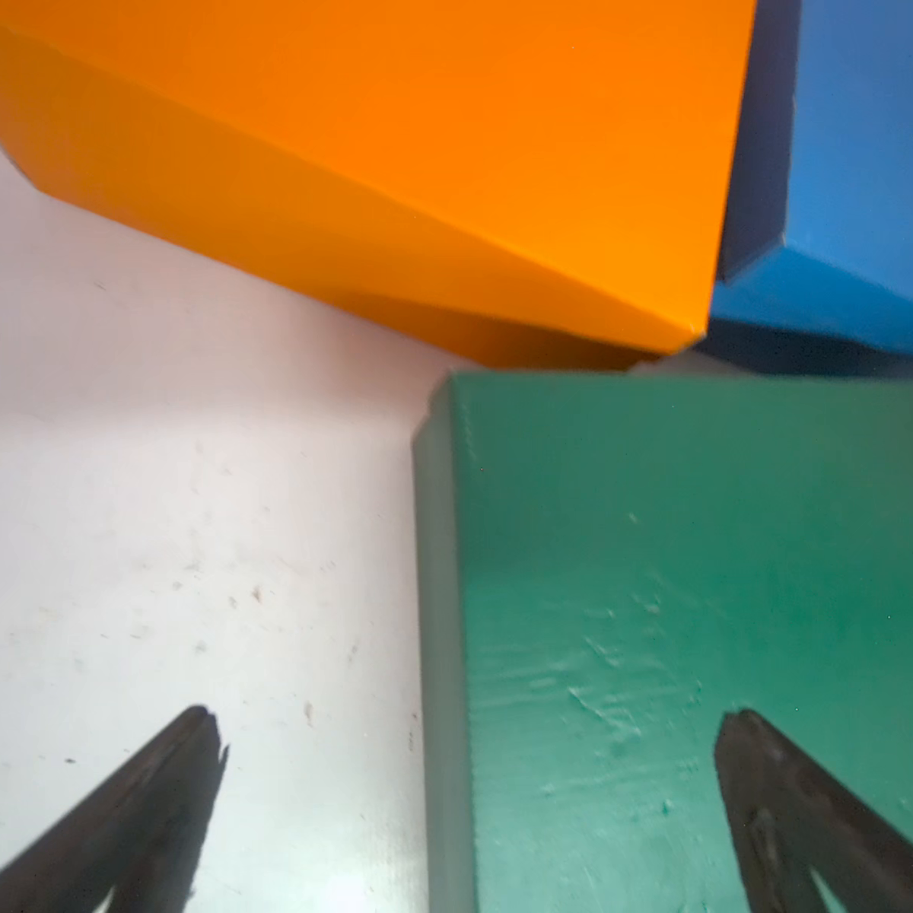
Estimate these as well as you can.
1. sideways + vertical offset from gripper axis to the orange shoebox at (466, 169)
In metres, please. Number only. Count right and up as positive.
(0.003, 0.089)
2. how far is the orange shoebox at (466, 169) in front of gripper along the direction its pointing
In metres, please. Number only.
0.174
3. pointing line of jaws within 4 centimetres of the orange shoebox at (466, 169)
no
